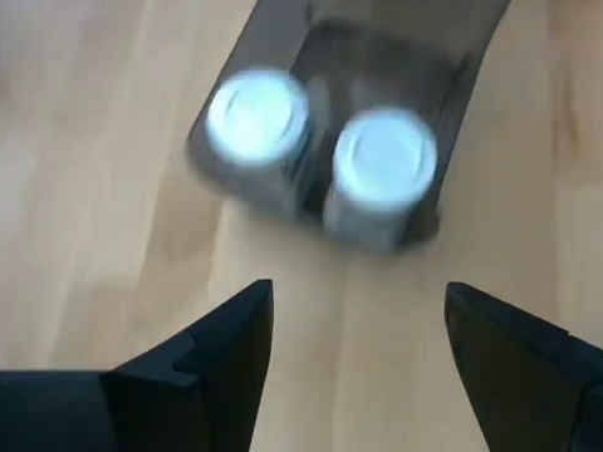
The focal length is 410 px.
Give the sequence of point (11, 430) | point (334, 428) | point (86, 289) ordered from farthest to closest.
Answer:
point (86, 289)
point (334, 428)
point (11, 430)

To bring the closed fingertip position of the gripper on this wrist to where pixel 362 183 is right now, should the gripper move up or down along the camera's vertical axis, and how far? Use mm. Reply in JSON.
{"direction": "up", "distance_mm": 38}

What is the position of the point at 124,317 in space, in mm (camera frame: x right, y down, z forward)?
(-117, 61, 272)

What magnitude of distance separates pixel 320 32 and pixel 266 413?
0.907 feet

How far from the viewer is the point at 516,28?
31.6 centimetres

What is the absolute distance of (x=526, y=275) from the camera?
0.881ft

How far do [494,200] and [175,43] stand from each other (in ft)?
0.888

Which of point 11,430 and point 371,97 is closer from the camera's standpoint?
point 11,430

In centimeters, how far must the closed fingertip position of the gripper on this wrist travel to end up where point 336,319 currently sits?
16.3

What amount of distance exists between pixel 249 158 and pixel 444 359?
0.181 metres

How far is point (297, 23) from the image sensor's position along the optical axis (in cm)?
31.6

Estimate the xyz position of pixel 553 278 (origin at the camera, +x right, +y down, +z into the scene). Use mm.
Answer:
(170, 35, 267)

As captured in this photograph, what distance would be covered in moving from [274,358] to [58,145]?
223mm

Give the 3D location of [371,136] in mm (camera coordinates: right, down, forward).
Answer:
(30, -39, 176)

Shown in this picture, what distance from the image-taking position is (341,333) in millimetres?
264

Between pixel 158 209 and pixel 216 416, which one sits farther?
pixel 158 209

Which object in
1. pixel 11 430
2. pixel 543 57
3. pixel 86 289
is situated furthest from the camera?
pixel 543 57

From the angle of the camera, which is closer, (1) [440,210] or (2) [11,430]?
(2) [11,430]

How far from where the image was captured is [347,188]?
0.173m

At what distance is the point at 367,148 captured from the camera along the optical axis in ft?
0.573

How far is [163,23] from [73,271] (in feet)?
0.673

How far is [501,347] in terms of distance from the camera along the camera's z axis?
76mm

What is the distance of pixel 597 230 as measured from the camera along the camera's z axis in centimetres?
27.4

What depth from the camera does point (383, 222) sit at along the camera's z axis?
19.1 centimetres

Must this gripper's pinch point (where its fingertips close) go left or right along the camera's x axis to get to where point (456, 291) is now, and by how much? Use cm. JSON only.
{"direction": "right", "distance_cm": 2.5}

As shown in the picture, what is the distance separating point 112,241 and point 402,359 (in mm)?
212

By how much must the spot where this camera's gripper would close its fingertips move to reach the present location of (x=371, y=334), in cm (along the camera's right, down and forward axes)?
(3.2, 5.1, 15.4)
